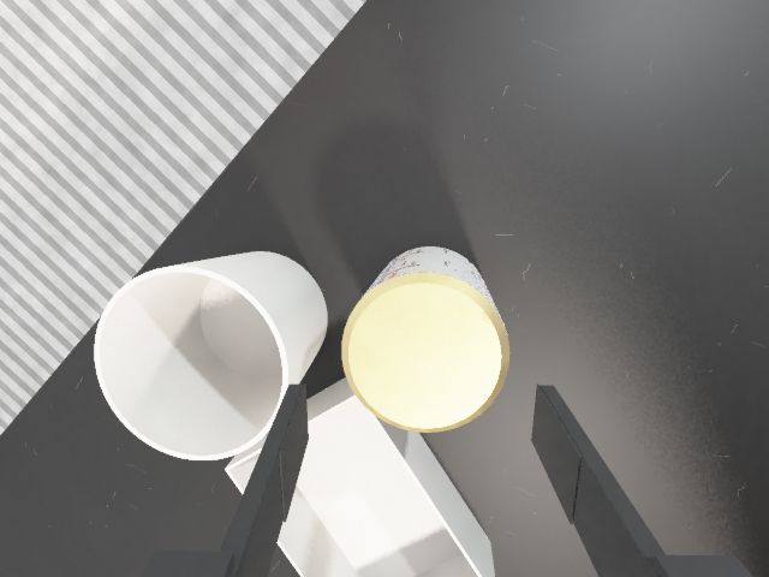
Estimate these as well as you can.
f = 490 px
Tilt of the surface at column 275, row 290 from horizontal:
87°
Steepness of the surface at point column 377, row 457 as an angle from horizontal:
0°
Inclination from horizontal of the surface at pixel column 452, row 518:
89°
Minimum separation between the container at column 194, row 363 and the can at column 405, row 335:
3 centimetres
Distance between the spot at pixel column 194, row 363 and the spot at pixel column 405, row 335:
17 centimetres
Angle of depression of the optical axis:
77°
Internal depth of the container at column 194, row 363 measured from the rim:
9 centimetres
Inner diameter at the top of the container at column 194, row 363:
9 centimetres
